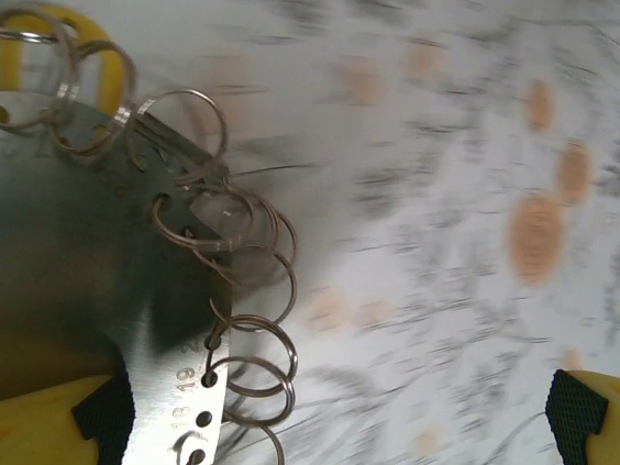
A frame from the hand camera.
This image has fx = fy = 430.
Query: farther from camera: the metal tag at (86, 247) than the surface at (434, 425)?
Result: No
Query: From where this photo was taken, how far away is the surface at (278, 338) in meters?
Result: About 0.120 meters
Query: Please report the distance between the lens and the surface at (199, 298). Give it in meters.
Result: About 0.106 meters
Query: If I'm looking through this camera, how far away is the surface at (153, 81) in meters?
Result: About 0.103 meters
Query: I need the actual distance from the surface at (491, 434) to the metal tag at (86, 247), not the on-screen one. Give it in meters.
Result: About 0.162 meters
